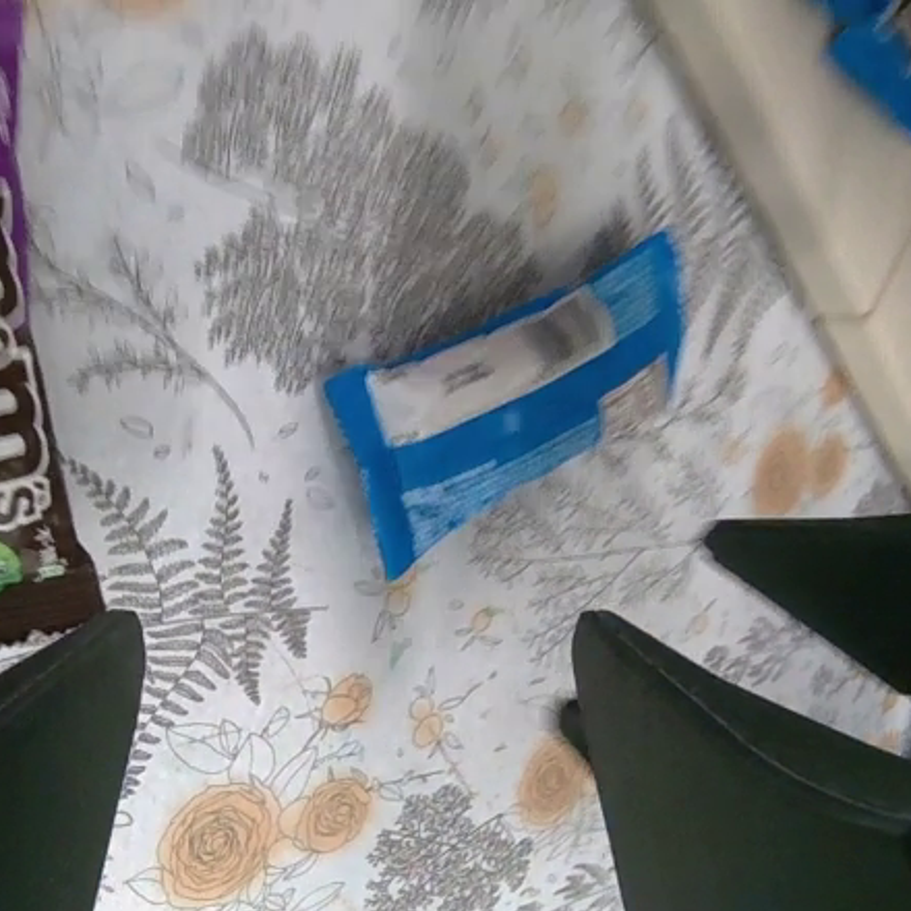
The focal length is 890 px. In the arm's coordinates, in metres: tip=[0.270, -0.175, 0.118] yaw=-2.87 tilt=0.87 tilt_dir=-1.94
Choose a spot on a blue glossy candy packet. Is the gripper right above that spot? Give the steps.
Blue glossy candy packet: at (464, 415)
Where the gripper would land: (137, 511)
Offset right in the picture ≈ 0.092 m
Offset up in the picture ≈ 0.021 m
Picture right, in the arm's axes = (cos(yaw), sin(yaw)) = (cos(-2.87), sin(-2.87)) = (-0.963, -0.268)
Picture up, in the arm's axes = (-sin(yaw), cos(yaw)) = (0.268, -0.963)
Move = offset right * picture right + offset up * picture up = 0.092 * (-0.963, -0.268) + 0.021 * (0.268, -0.963) = (-0.083, -0.045) m
New position = tip + move = (0.270, -0.175) + (-0.083, -0.045) = (0.187, -0.220) m
Length of the move = sqrt((-0.083)^2 + (-0.045)^2) = 0.094 m
Lined up (within 0.02 m)? 0.094 >= 0.02, so no
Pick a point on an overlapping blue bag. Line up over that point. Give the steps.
Overlapping blue bag: at (903, 46)
Where the gripper would land: (137, 511)
Offset right in the picture ≈ 0.266 m
Offset up in the picture ≈ 0.144 m
Picture right, in the arm's axes = (cos(yaw), sin(yaw)) = (cos(-2.87), sin(-2.87)) = (-0.963, -0.268)
Picture up, in the arm's axes = (-sin(yaw), cos(yaw)) = (0.268, -0.963)
Move = offset right * picture right + offset up * picture up = 0.266 * (-0.963, -0.268) + 0.144 * (0.268, -0.963) = (-0.218, -0.210) m
New position = tip + move = (0.270, -0.175) + (-0.218, -0.210) = (0.052, -0.385) m
Length of the move = sqrt((-0.218)^2 + (-0.210)^2) = 0.303 m
Already lined up (within 0.02 m)? 0.303 >= 0.02, so no
